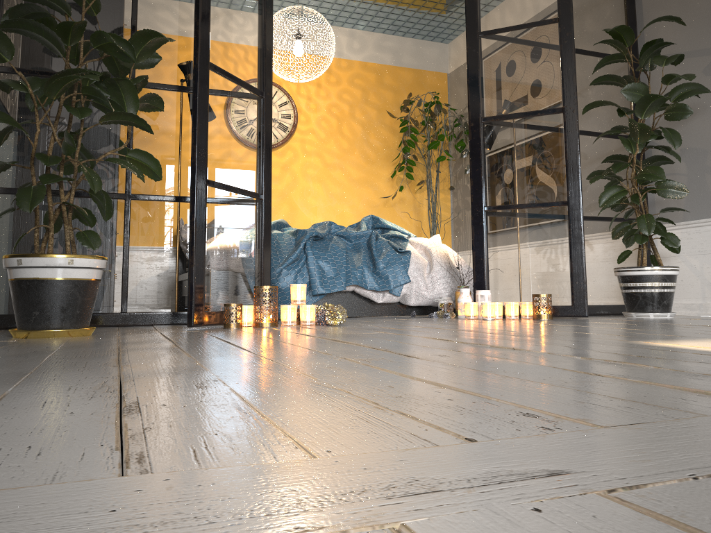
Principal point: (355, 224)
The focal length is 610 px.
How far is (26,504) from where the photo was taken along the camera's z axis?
413 mm

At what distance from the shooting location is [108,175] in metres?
3.02

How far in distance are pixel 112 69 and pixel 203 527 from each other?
120 inches

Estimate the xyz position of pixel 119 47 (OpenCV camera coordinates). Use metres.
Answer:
(-0.90, -0.67, 2.34)

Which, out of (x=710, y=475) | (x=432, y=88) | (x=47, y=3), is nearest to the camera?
(x=710, y=475)

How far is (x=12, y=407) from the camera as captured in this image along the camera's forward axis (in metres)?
0.80

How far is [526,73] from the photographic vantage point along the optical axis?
12.2 ft

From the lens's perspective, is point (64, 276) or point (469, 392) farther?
point (64, 276)

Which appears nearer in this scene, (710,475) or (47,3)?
(710,475)

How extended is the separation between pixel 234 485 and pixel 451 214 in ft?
19.7

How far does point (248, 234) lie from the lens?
3.09 meters

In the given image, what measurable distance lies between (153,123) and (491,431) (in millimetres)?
2845

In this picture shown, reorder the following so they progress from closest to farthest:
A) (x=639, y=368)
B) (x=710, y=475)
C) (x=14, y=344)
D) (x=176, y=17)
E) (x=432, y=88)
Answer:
1. (x=710, y=475)
2. (x=639, y=368)
3. (x=14, y=344)
4. (x=176, y=17)
5. (x=432, y=88)

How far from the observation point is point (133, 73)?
10.2ft

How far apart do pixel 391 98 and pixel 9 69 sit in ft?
14.1

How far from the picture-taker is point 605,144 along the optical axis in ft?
13.7

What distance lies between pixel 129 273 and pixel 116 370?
76.1 inches

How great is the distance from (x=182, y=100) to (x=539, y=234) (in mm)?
2130

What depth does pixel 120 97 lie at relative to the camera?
2670mm

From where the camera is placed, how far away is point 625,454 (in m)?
0.53

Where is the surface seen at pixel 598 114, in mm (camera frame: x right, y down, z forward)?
(1656, -749, 4193)

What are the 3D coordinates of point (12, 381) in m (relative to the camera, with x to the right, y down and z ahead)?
(-0.58, 0.27, 1.05)

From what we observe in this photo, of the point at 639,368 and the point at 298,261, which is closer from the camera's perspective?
the point at 639,368
